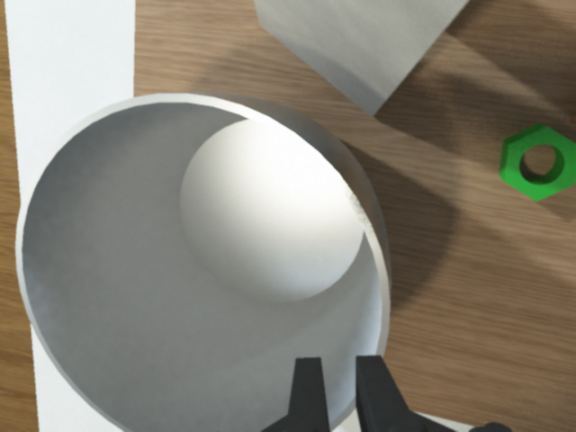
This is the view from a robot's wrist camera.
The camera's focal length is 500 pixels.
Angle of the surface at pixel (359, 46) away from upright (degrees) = 19
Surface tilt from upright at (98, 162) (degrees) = 5
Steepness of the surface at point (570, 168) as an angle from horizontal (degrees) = 0
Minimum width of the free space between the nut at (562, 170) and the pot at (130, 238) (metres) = 0.077
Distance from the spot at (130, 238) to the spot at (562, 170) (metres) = 0.270
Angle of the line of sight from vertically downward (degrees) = 21
